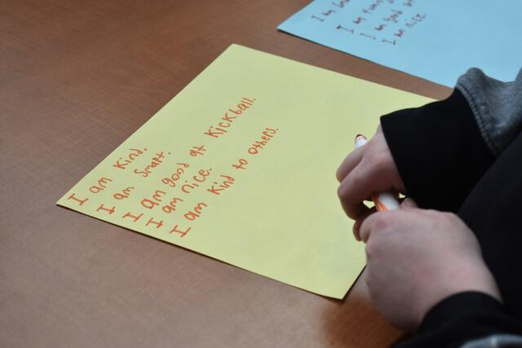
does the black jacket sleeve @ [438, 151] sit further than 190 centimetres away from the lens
no

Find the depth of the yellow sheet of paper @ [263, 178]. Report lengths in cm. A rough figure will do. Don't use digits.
eighty-four centimetres

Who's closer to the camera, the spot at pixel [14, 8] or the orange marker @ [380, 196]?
the orange marker @ [380, 196]

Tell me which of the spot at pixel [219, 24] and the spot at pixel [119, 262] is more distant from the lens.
the spot at pixel [219, 24]

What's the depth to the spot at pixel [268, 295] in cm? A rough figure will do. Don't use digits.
seventy-five centimetres

